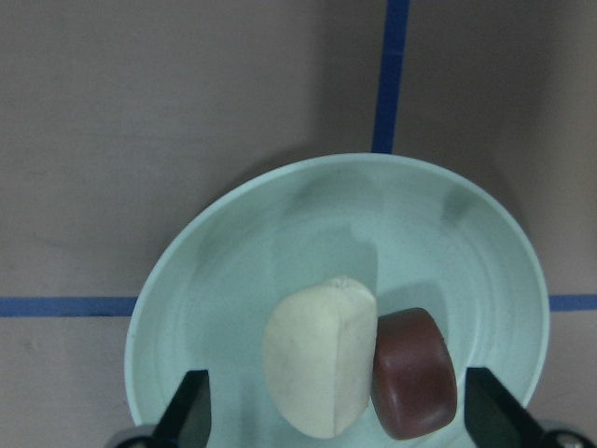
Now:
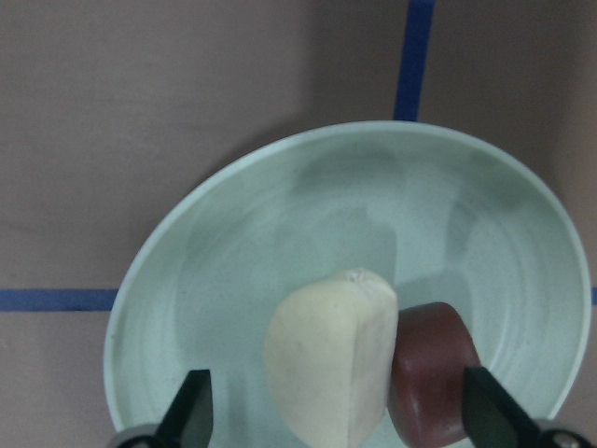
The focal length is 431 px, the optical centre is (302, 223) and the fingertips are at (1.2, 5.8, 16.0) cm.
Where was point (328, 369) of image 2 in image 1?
[316, 362]
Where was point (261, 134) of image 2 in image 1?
[260, 164]
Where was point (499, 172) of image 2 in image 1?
[463, 195]
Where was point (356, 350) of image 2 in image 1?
[340, 345]
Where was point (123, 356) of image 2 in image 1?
[141, 355]
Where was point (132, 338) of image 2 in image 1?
[149, 339]
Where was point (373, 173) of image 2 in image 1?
[355, 196]
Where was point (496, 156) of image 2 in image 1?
[459, 182]
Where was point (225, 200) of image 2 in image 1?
[229, 219]
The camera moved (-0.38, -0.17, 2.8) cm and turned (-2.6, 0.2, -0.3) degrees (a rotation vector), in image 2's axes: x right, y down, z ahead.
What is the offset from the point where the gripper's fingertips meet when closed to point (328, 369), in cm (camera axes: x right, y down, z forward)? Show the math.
Match in image 1: (316, 362)
Lens distortion: small
Corrected for the turn = (316, 362) rotated by (2.6, -0.2, 0.3) degrees = (314, 341)
Shift in y = 341 - 369 = -28 px
Pixels from centre = 341 - 223 = 118 px
Depth = (focal length · move down - pixels from centre · move ahead) / shift = (431 · (-0.17) - 118 · 2.8) / (-28) = (-73.27 - 330.4) / (-28) = -403.67 / (-28) = 14.4 cm
Right of the camera = (x - centre x) · depth / focal length = (328 - 302) · 14.4 / 431 = 0.9 cm
Down from the camera = (y - centre y) · depth / focal length = (369 - 223) · 14.4 / 431 = 4.9 cm
Offset = (right, down, depth) - fingertips = (0.9, 4.9, 14.4) - (1.2, 5.8, 16.0) = (-0.3, -0.9, -1.6) cm
Would the fingertips close on that exact spot? maybe
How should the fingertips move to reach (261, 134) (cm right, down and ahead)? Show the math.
Match in image 1: (260, 164)
Lens distortion: small, but there's too little parallax to triangulate reliably
Depth by eye ≈ 16.3 cm
Right of the camera = (x - centre x) · depth / focal length = (261 - 302) · 16.3 / 431 = -1.6 cm
Down from the camera = (y - centre y) · depth / focal length = (134 - 223) · 16.3 / 431 = -3.4 cm
Offset = (right, down, depth) - fingertips = (-1.6, -3.4, 16.3) - (1.2, 5.8, 16.0) = (-2.8, -9.2, 0.3) cm
Would the fingertips close on that exact spot? no
